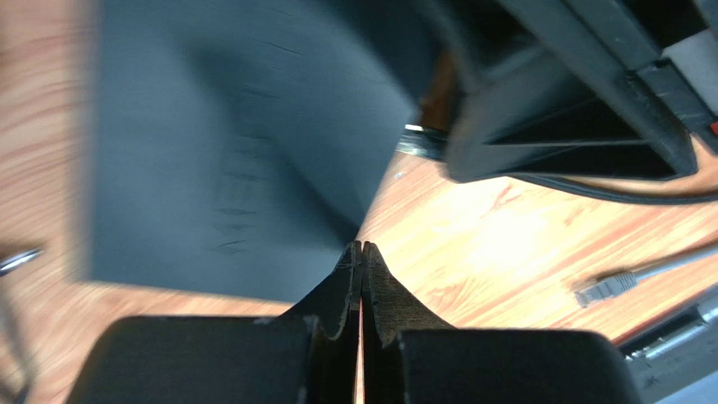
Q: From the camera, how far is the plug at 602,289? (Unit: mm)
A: 254
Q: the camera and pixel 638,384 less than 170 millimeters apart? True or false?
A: false
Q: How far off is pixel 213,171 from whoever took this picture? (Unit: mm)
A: 140
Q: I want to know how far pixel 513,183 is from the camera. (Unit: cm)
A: 18.7
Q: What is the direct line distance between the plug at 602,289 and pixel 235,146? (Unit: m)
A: 0.260
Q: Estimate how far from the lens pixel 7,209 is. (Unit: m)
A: 0.139
